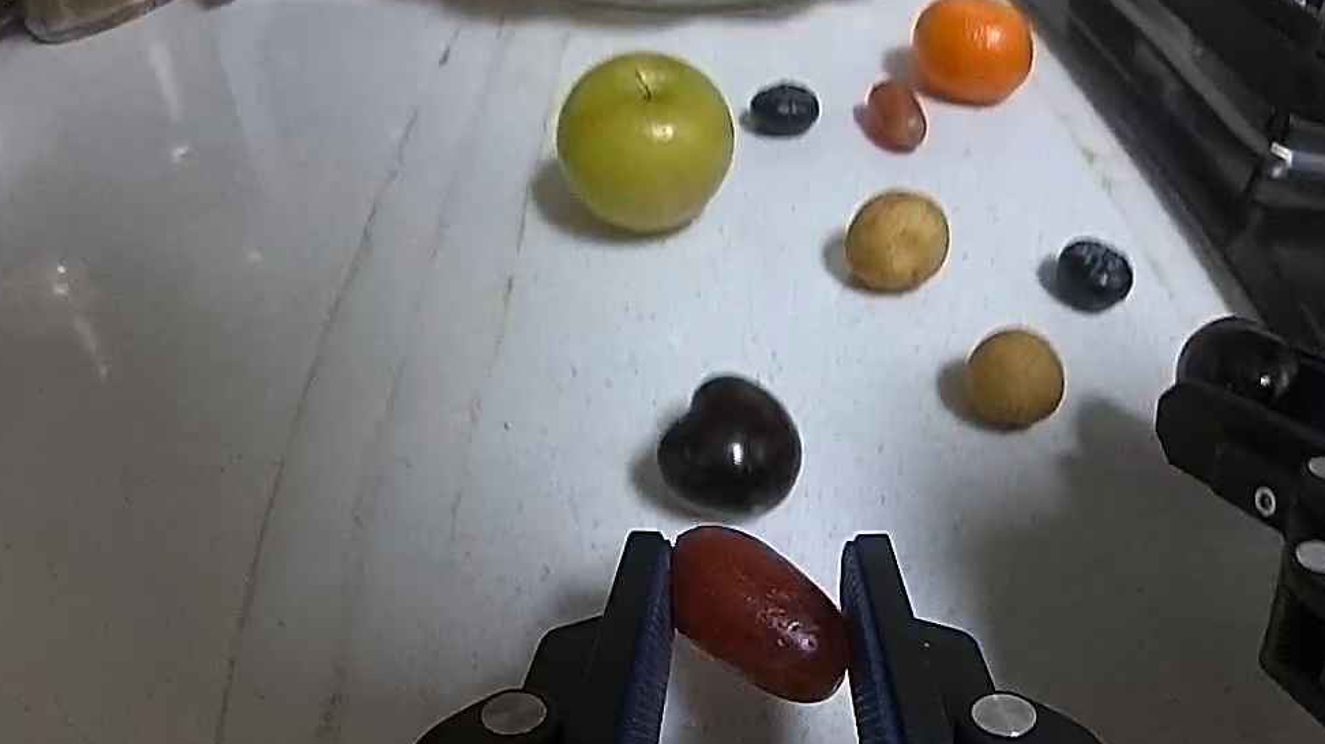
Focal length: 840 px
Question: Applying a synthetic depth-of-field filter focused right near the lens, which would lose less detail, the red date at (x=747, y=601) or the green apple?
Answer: the red date

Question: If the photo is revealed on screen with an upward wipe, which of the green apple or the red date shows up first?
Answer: the red date

